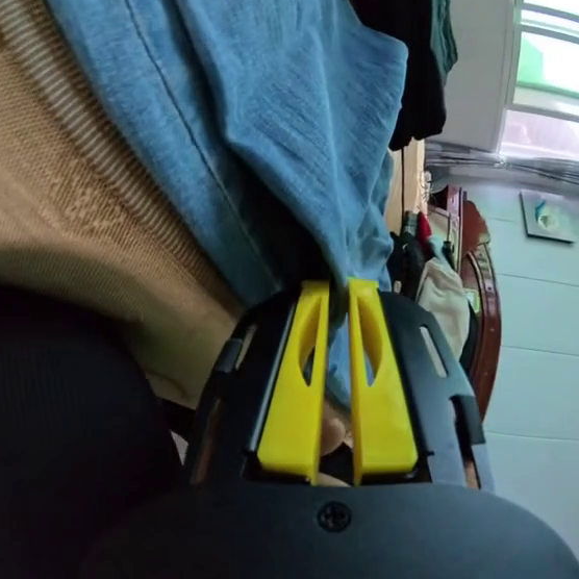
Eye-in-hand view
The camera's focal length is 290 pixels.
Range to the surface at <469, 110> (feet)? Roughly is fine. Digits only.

7

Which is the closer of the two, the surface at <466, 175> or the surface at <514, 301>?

surface at <514, 301>

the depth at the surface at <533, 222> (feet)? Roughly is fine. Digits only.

8

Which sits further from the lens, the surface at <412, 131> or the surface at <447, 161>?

surface at <447, 161>

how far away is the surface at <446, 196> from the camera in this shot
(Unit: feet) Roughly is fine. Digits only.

9

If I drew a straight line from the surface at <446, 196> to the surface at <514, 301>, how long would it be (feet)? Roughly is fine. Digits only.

4

